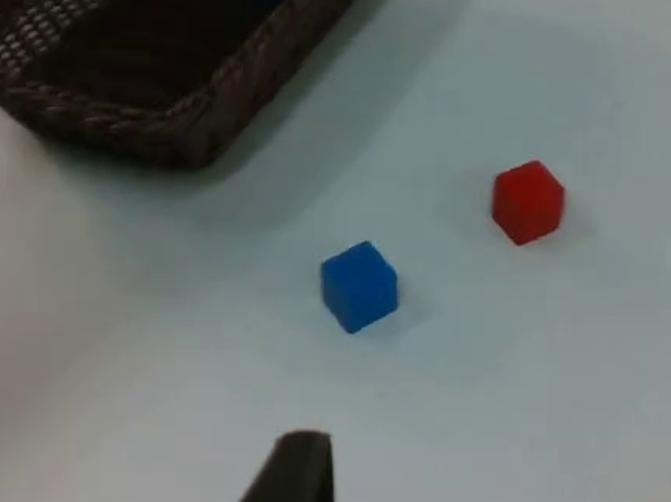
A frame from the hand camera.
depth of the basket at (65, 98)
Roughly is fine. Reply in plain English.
I'd say 20in.

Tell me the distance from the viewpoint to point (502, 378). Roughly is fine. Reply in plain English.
I'd estimate 18in.

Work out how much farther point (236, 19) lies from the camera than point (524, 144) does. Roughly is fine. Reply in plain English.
Depth difference is 3in.

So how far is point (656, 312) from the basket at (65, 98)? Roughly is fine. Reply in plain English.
About 13in.

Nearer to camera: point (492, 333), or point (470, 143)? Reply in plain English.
Point (492, 333) is nearer the lens.

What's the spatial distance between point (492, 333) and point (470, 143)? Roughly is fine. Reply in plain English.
roughly 5in

